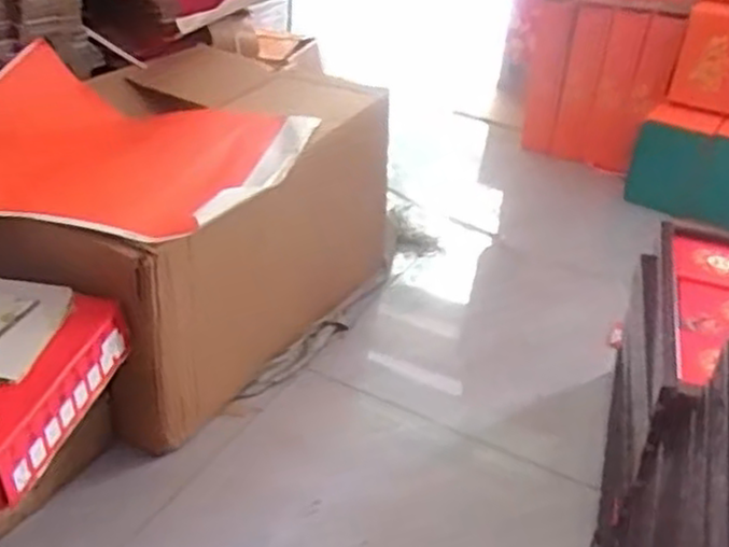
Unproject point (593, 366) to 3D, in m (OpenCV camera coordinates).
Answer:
(0.391, 0.159, 1.412)

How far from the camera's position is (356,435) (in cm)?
126.2

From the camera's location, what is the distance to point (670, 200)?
6.723ft

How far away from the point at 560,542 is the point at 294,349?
523 millimetres

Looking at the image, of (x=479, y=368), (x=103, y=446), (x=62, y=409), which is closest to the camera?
(x=62, y=409)

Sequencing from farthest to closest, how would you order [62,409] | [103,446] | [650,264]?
1. [650,264]
2. [103,446]
3. [62,409]

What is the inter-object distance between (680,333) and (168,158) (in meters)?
0.791

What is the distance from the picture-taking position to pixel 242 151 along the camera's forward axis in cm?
127.7

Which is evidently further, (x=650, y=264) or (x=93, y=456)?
(x=650, y=264)

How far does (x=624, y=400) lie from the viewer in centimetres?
128.0

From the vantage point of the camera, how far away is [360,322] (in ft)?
4.899

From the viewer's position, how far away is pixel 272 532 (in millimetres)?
1064

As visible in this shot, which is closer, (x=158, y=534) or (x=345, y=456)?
(x=158, y=534)

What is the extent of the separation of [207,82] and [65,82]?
0.319 meters

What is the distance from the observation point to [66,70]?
1.400 m

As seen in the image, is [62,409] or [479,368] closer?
[62,409]

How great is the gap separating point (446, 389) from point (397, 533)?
324mm

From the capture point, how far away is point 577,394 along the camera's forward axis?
4.471 feet

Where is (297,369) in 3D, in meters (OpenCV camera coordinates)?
(-0.111, 0.161, 1.358)

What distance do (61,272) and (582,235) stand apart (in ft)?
3.900

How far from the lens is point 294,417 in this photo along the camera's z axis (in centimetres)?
127.5

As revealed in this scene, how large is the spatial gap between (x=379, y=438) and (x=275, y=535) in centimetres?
25.8

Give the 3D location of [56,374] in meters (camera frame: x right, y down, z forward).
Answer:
(-0.338, 0.111, 0.884)
